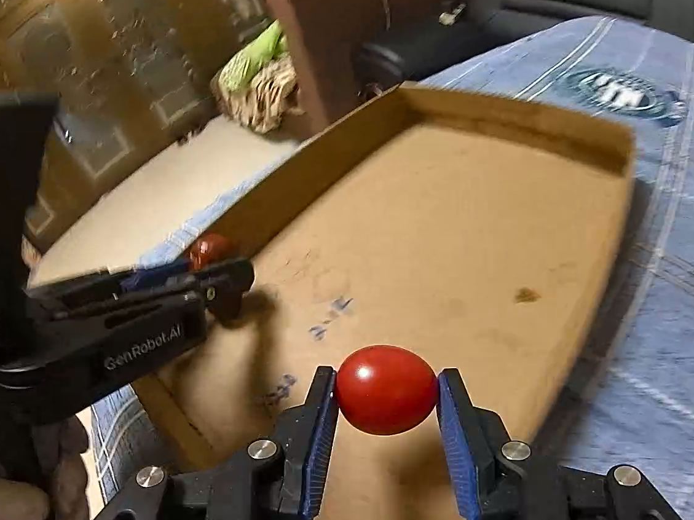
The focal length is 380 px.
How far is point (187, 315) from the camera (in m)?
0.115
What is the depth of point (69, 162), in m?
2.184
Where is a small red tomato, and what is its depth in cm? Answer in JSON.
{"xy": [386, 388], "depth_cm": 10.5}
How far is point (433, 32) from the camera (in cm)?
125.2
